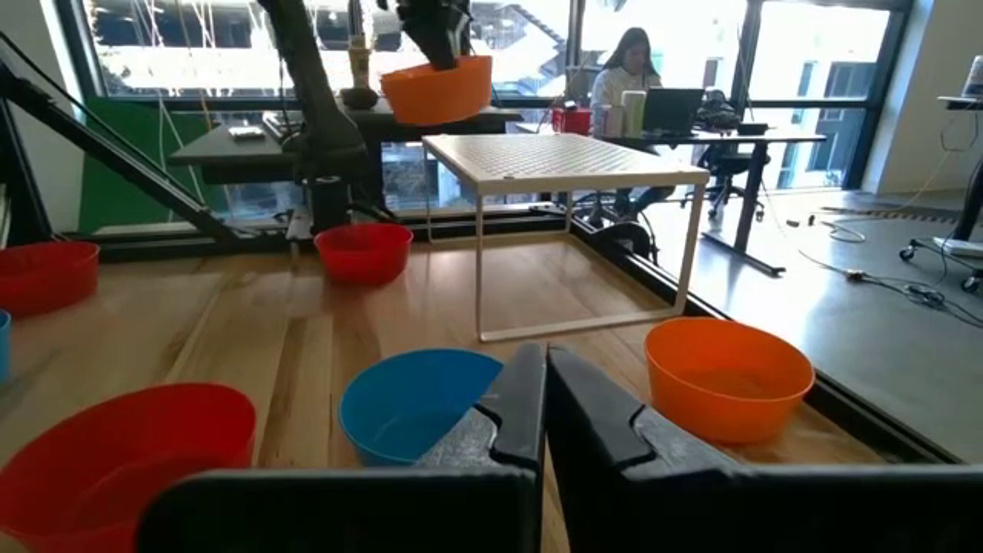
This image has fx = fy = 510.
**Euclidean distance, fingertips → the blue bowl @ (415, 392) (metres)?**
0.28 metres

